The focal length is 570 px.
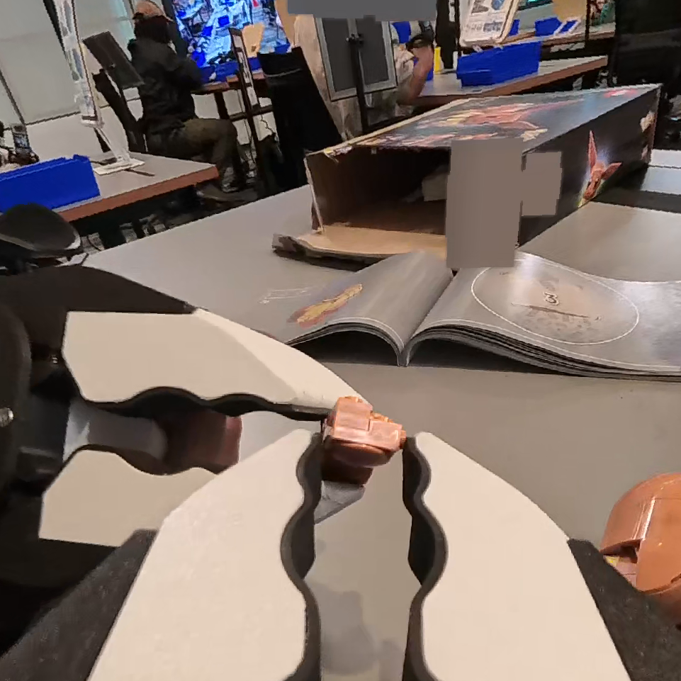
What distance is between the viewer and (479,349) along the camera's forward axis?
0.35m

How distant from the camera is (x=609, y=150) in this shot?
0.61m

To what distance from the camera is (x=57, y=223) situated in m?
0.59

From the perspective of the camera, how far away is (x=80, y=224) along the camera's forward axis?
1.85 meters

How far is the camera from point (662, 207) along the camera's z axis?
55.7cm

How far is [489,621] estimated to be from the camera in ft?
0.23

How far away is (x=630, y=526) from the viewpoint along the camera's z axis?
168 mm

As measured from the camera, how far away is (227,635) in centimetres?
6.9

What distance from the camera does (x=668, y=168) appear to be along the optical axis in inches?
26.23
